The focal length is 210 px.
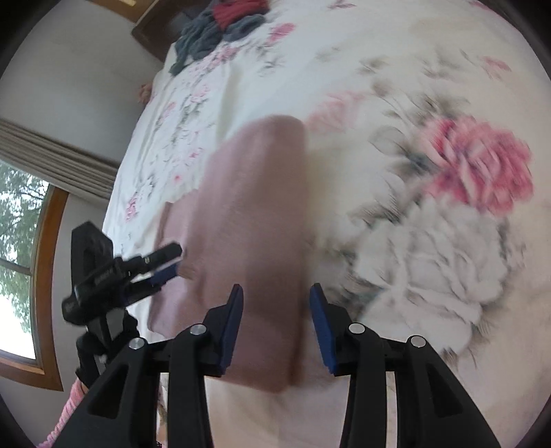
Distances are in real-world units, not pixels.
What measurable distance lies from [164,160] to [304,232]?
0.504 meters

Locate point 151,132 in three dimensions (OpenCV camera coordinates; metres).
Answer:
(-0.505, -0.413, 0.672)

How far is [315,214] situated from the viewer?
20.1cm

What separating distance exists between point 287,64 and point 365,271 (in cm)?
39.6

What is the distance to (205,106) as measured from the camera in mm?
465

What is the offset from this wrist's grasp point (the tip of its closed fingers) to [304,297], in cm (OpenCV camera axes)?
(2.5, 2.2, 5.9)

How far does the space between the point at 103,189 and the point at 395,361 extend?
1.602 meters

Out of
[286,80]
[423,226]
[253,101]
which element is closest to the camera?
[423,226]

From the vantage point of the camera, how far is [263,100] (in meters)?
0.324

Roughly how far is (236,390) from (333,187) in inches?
9.99

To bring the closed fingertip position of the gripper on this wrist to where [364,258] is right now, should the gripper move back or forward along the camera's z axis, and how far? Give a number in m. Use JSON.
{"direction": "forward", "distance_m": 0.031}

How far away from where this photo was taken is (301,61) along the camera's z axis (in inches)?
11.05

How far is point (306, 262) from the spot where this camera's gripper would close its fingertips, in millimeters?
72

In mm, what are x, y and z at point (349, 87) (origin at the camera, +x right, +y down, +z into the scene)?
(91, -184, 206)

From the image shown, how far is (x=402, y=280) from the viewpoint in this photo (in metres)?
0.136

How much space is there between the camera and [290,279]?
17.4 cm

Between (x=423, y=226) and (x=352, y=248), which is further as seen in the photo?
(x=352, y=248)

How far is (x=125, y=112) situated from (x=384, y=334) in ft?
6.587

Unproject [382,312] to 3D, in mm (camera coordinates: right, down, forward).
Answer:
(82, 60, 140)

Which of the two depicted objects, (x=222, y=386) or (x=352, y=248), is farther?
(x=222, y=386)

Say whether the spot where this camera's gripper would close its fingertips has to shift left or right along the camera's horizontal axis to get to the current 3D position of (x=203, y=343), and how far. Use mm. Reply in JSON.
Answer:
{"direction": "left", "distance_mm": 30}

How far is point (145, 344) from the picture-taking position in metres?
0.066

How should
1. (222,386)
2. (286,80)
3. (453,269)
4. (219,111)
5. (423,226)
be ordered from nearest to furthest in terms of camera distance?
1. (453,269)
2. (423,226)
3. (222,386)
4. (286,80)
5. (219,111)

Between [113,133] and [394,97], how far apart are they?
5.822 ft

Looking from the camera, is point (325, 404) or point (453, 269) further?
point (325, 404)

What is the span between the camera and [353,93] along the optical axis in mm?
202

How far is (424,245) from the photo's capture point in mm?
130
